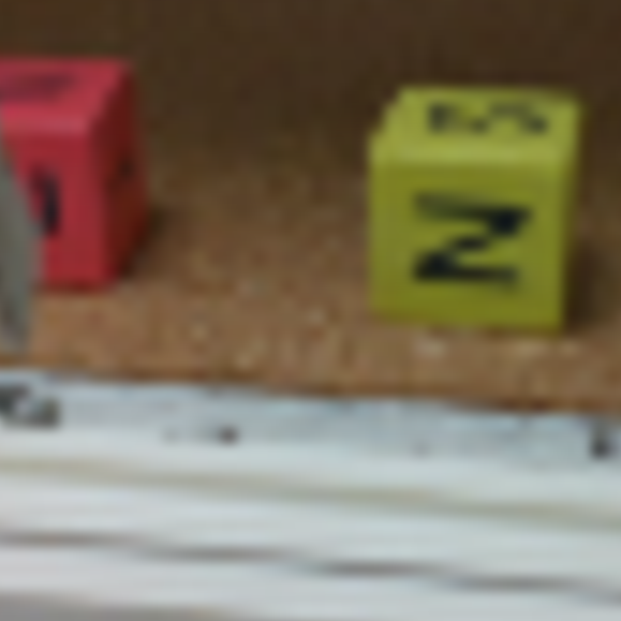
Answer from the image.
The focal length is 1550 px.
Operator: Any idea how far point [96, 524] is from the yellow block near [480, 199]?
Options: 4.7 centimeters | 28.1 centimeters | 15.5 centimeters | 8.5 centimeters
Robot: 8.5 centimeters
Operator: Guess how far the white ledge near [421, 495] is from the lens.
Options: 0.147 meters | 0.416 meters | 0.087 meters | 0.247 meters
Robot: 0.247 meters
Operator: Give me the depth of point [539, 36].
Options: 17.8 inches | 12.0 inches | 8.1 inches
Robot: 17.8 inches
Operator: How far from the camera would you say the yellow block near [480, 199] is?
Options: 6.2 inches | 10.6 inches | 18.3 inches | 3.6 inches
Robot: 10.6 inches
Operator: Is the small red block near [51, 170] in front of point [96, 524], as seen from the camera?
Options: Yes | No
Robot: No
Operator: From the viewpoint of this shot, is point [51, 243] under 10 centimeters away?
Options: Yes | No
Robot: No
